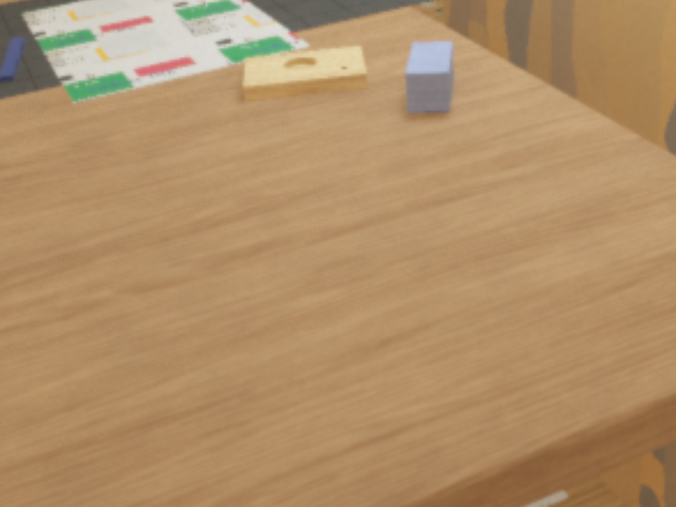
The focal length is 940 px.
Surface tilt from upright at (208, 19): 90°
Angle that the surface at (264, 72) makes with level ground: 1°
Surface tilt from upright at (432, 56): 90°
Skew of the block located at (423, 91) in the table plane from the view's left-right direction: 81°
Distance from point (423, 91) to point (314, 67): 4 inches
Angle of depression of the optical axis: 32°
